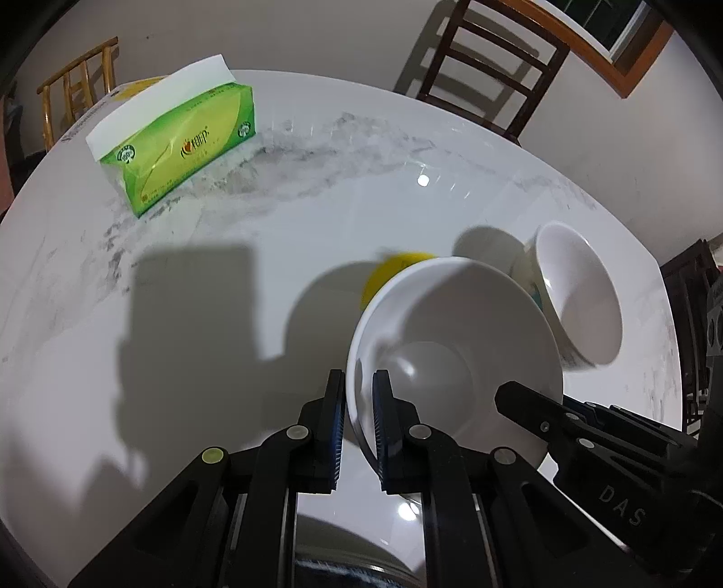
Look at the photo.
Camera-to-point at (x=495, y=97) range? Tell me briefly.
Estimated at 65.8 centimeters.
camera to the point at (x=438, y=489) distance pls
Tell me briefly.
Roughly 5.5 centimeters.
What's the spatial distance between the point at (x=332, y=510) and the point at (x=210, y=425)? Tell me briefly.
Close to 8.3 centimeters.
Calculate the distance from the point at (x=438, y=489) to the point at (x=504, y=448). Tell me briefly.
approx 2.7 centimeters
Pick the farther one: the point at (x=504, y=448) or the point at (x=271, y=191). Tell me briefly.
Farther: the point at (x=271, y=191)
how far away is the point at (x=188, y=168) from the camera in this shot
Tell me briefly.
About 17.0 centimeters from the camera.
